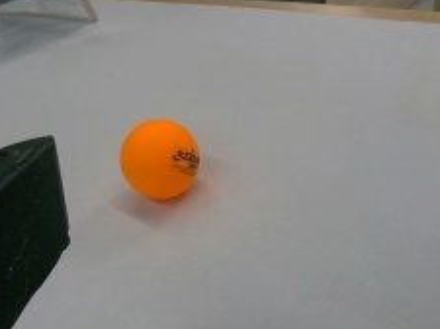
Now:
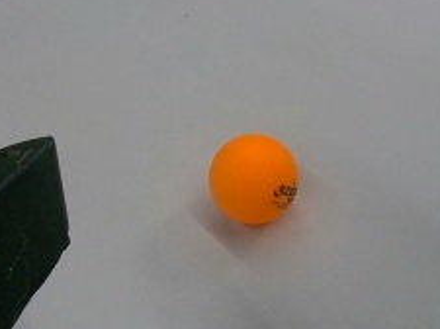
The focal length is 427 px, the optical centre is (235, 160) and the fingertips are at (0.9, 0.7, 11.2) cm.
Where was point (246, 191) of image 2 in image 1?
[149, 161]
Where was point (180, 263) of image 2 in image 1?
[102, 243]
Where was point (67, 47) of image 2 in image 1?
[2, 114]
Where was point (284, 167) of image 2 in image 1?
[182, 138]
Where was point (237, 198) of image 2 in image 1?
[144, 173]
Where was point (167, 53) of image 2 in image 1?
[91, 102]
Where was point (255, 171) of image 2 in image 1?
[154, 143]
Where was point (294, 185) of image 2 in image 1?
[193, 152]
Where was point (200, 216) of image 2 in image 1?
[120, 205]
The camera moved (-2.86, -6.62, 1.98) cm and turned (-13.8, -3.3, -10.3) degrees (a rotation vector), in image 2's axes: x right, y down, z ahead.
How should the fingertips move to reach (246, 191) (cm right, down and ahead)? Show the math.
Same point in image 1: (149, 161)
Lens distortion: small
With the camera's turn undone = (149, 161) rotated by (13.8, 3.3, 10.3) degrees = (183, 43)
Parallax in y = 43 - 191 = -148 px
Pixels from centre = 43 - 160 = -117 px
Depth = (focal length * move down - pixels from centre * move ahead) / parallax = (427 * (-6.62) - (-117) * 1.98) / (-148) = (-2826.74 - (-231.66)) / (-148) = -2595.08 / (-148) = 17.5 cm
Right of the camera = (x - centre x) * depth / focal length = (246 - 235) * 17.5 / 427 = 0.5 cm
Down from the camera = (y - centre y) * depth / focal length = (191 - 160) * 17.5 / 427 = 1.3 cm
From the fingertips = (right, down, depth) - fingertips = (0.5, 1.3, 17.5) - (0.9, 0.7, 11.2) = (-0.4, 0.6, 6.3) cm
Would closing now pinch that exact spot? no
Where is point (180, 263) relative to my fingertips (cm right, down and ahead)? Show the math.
Same point in image 1: (102, 243)
Lens distortion: small
With the camera's turn undone = (102, 243) rotated by (13.8, 3.3, 10.3) degrees = (127, 117)
Parallax in y = 117 - 263 = -146 px
Pixels from centre = 117 - 160 = -43 px
Depth = (focal length * move down - pixels from centre * move ahead) / parallax = (427 * (-6.62) - (-43) * 1.98) / (-146) = (-2826.74 - (-85.14)) / (-146) = -2741.6 / (-146) = 18.8 cm
Right of the camera = (x - centre x) * depth / focal length = (180 - 235) * 18.8 / 427 = -2.4 cm
Down from the camera = (y - centre y) * depth / focal length = (263 - 160) * 18.8 / 427 = 4.5 cm
From the fingertips = (right, down, depth) - fingertips = (-2.4, 4.5, 18.8) - (0.9, 0.7, 11.2) = (-3.3, 3.8, 7.6) cm
Would closing now pinch that exact spot? no
